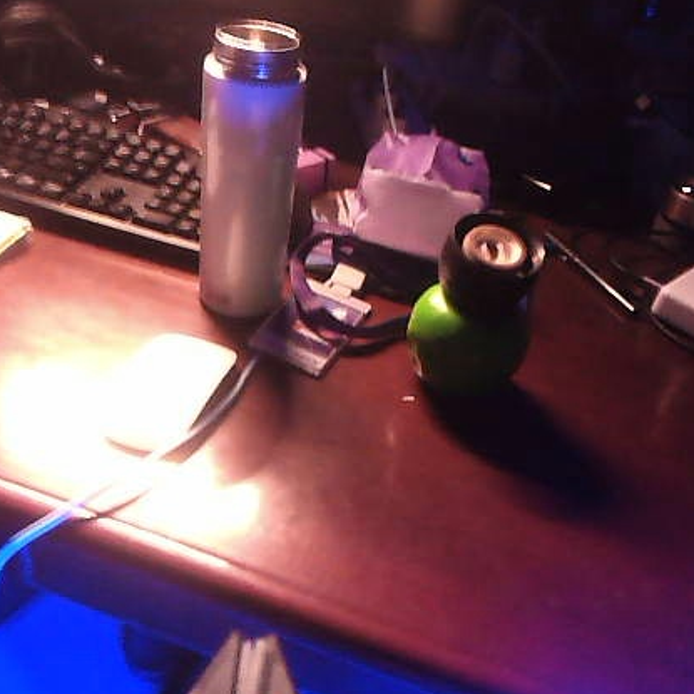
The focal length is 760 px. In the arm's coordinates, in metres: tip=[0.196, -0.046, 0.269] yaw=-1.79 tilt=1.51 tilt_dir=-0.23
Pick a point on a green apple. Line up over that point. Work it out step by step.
Green apple: at (467, 338)
Where the gripper would land: below the picture
Offset right in the picture: about 0.113 m
Offset up in the picture: about 0.355 m
Picture right, in the arm's axes = (cos(yaw), sin(yaw)) = (cos(-1.79), sin(-1.79)) = (-0.217, -0.976)
Picture up, in the arm's axes = (-sin(yaw), cos(yaw)) = (0.976, -0.217)
Move = offset right * picture right + offset up * picture up = 0.113 * (-0.217, -0.976) + 0.355 * (0.976, -0.217) = (0.322, -0.187) m
New position = tip + move = (0.196, -0.046) + (0.322, -0.187) = (0.518, -0.233) m
Length of the move = sqrt(0.322^2 + (-0.187)^2) = 0.372 m
Lined up already (within 0.02 m)? 0.372 >= 0.02, so no
